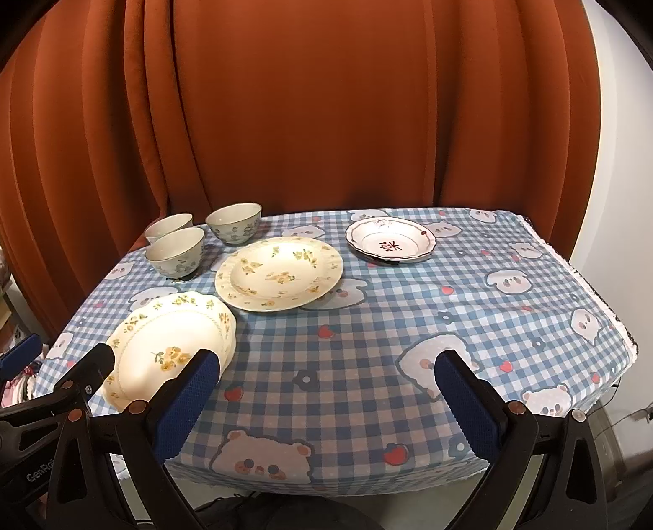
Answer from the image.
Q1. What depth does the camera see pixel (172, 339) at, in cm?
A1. Maybe 31.0 centimetres.

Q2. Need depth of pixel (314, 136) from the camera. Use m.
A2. Estimated at 0.562 metres.

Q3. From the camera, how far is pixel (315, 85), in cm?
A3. About 48.6 centimetres.

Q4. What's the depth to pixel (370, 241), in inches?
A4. Its depth is about 20.4 inches.

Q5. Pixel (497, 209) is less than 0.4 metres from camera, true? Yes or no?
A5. no

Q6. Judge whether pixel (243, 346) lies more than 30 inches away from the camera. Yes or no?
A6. no

